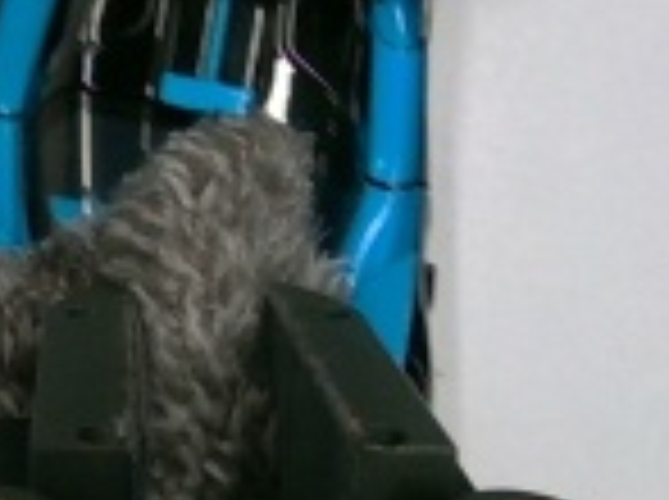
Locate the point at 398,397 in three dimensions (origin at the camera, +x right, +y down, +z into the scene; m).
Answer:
(0.005, 0.011, 0.079)

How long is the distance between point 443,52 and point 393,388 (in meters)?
0.11

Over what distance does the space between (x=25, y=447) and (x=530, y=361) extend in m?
0.10

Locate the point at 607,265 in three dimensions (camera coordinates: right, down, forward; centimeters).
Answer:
(4.2, 0.3, 17.2)

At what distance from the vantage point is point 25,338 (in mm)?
92

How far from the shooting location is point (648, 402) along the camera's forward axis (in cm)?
16.3

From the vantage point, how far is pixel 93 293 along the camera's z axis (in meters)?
0.09

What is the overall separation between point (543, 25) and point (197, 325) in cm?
12.4

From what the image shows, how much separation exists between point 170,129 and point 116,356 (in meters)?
0.04

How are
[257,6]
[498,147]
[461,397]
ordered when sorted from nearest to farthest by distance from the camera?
1. [257,6]
2. [461,397]
3. [498,147]

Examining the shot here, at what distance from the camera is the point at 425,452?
0.240 feet

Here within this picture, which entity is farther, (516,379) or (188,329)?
(516,379)

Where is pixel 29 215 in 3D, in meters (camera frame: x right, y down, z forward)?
(-0.036, -0.004, 0.112)

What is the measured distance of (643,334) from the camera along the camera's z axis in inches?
6.63

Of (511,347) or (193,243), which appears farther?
(511,347)

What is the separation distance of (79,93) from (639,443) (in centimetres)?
9.9

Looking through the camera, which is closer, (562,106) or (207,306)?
(207,306)

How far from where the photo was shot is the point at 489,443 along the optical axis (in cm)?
15.2

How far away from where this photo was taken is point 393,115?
0.13m

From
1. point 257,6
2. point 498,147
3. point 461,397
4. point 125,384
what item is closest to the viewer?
point 125,384

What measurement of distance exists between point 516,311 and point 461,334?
0.01 meters

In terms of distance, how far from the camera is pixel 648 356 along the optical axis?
167mm

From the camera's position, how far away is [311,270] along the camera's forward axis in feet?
0.33
